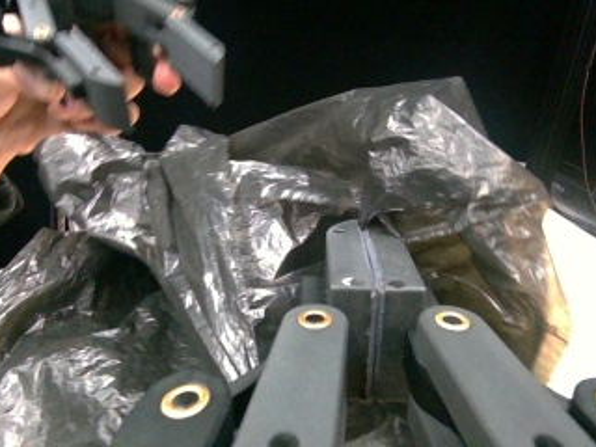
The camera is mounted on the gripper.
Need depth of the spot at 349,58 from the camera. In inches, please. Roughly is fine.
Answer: 45 inches
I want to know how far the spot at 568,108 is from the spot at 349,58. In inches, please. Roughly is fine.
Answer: 32 inches
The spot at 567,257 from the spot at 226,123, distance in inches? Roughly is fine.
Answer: 36 inches
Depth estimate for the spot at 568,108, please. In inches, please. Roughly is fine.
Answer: 53 inches
